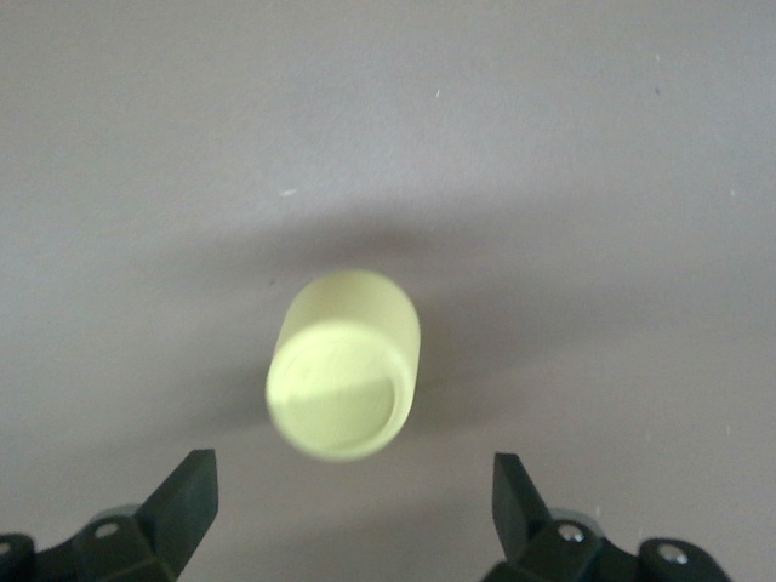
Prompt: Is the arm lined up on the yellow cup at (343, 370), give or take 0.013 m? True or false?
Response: false

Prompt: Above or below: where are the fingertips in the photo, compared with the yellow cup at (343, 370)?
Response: In the photo, the fingertips are below the yellow cup at (343, 370).

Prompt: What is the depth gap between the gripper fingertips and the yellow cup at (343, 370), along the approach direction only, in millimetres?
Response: The yellow cup at (343, 370): 16 mm.

